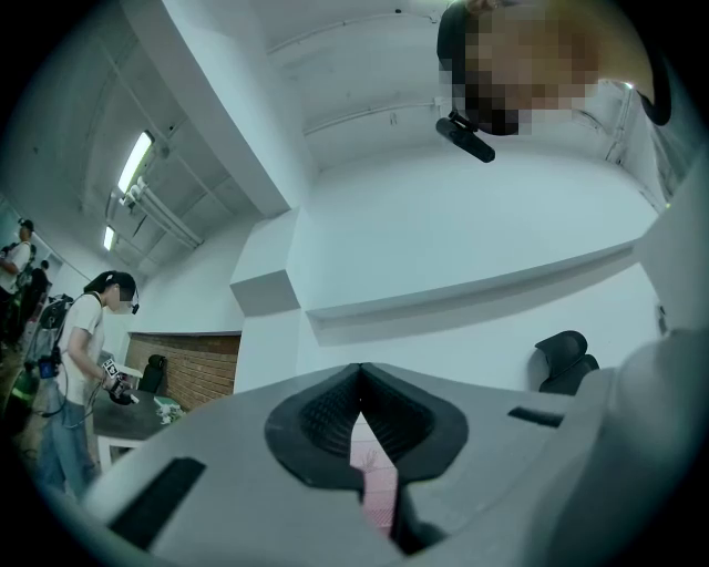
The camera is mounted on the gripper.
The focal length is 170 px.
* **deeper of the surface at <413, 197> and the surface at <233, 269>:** the surface at <233, 269>
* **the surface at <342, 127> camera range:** 1.344 m
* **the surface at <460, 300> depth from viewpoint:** 0.778 m
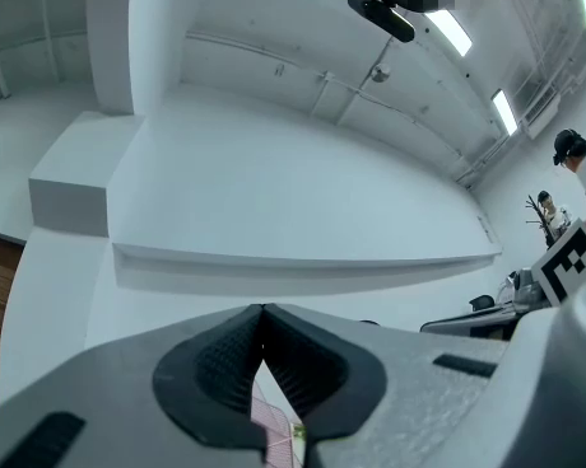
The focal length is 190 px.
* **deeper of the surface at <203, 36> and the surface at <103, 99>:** the surface at <203, 36>
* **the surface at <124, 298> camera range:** 0.649 m
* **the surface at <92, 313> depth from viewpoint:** 0.438 m
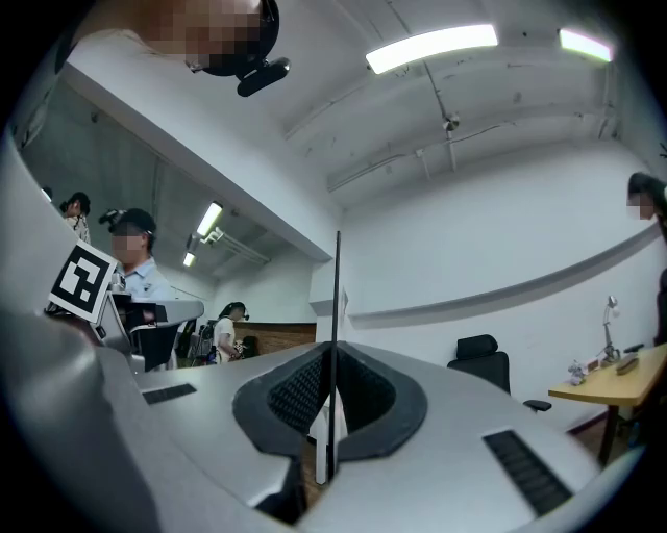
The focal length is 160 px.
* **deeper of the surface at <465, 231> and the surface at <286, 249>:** the surface at <286, 249>
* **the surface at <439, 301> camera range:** 1.198 m
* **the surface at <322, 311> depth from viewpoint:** 1.833 m
